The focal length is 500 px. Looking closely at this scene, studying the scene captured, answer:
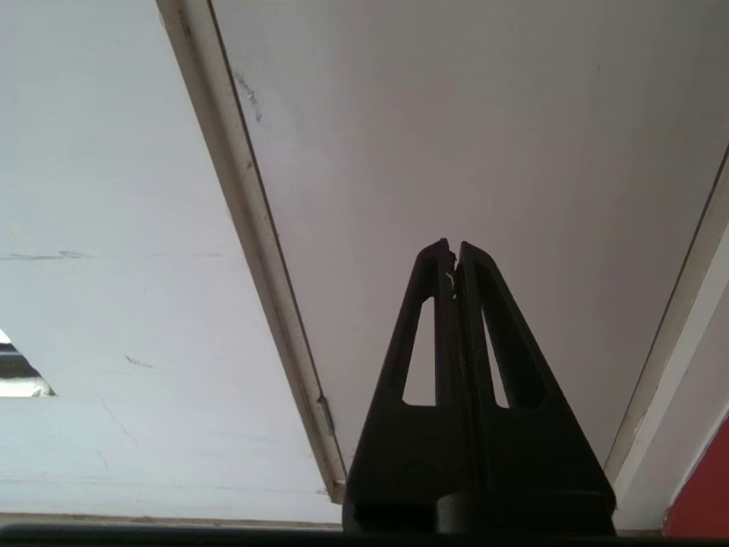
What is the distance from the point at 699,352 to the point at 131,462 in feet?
3.31

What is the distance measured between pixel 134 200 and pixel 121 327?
23.2 cm

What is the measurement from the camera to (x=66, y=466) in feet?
3.42

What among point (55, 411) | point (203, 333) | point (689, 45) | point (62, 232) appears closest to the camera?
point (689, 45)

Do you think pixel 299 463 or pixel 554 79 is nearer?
pixel 554 79

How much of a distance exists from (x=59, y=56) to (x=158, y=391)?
1.709ft

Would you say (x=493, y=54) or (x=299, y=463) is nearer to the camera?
(x=493, y=54)

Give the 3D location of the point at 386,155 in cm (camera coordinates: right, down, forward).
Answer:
(2.5, -12.7, 53.1)

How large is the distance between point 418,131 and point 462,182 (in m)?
0.08

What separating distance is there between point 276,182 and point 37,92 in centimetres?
23.6

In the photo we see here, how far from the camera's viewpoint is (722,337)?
1.932 ft

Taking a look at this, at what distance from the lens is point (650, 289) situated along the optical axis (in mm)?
599

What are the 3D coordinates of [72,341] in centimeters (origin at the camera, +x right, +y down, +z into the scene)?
(-42.6, 10.0, 76.6)

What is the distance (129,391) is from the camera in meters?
0.83

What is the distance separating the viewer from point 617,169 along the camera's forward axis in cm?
50.4

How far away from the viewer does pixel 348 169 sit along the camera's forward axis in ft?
1.80

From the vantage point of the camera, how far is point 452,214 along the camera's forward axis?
22.38 inches

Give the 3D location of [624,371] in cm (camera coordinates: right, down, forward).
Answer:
(39.1, 14.6, 70.2)

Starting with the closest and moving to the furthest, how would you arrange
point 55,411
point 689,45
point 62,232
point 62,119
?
1. point 689,45
2. point 62,119
3. point 62,232
4. point 55,411

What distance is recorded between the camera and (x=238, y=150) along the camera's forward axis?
1.818 ft

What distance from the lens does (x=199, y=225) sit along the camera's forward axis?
0.59 m

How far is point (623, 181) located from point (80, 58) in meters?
0.55

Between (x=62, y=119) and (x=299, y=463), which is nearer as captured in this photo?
(x=62, y=119)
